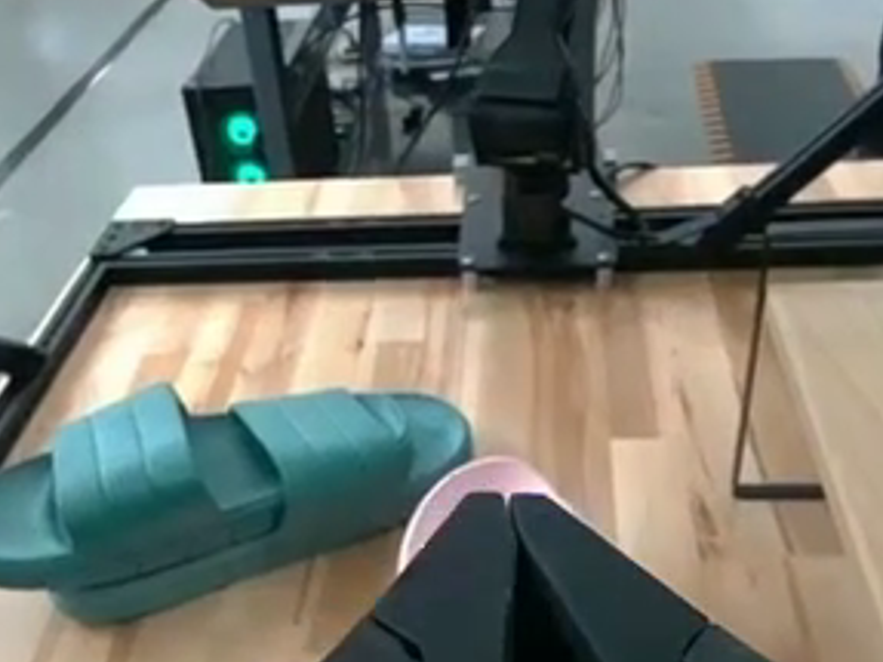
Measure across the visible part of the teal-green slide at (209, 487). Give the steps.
Real size ≈ 11.6 cm
Edges: (175, 388), (240, 577)
Apparent size = √((240 - 175)² + (577 - 388)²) = 200 px
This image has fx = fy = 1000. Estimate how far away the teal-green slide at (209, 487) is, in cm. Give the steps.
Depth = focal length · real size / apparent size = 1000 · 11.6 / 200 = 58.0 cm
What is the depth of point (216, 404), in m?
0.720
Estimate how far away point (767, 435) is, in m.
0.646
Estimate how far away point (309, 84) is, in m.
2.351
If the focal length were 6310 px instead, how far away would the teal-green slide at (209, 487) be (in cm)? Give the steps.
Depth = focal length · real size / apparent size = 6310 · 11.6 / 200 = 366.0 cm
